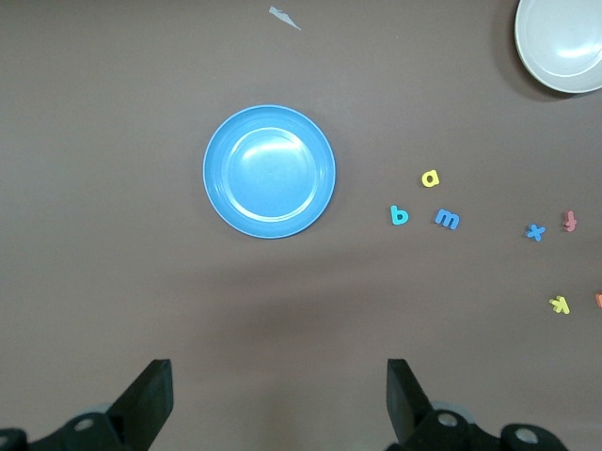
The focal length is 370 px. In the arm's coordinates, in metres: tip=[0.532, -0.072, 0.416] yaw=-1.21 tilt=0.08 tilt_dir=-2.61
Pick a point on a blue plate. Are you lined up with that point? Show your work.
Blue plate: at (268, 166)
Spot straight below the gripper: (293, 225)
Gap right in the picture ≈ -0.036 m
Gap up in the picture ≈ 0.091 m
Picture right, in the arm's axes = (cos(yaw), sin(yaw)) = (cos(-1.21), sin(-1.21)) = (0.353, -0.936)
Picture up, in the arm's axes = (-sin(yaw), cos(yaw)) = (0.936, 0.353)
Move = gap right * picture right + gap up * picture up = -0.036 * (0.353, -0.936) + 0.091 * (0.936, 0.353) = (0.072, 0.066) m
New position = tip + move = (0.532, -0.072) + (0.072, 0.066) = (0.604, -0.006) m
Length of the move = sqrt(0.072^2 + 0.066^2) = 0.098 m
Lined up (within 0.02 m)? 0.098 >= 0.02, so no
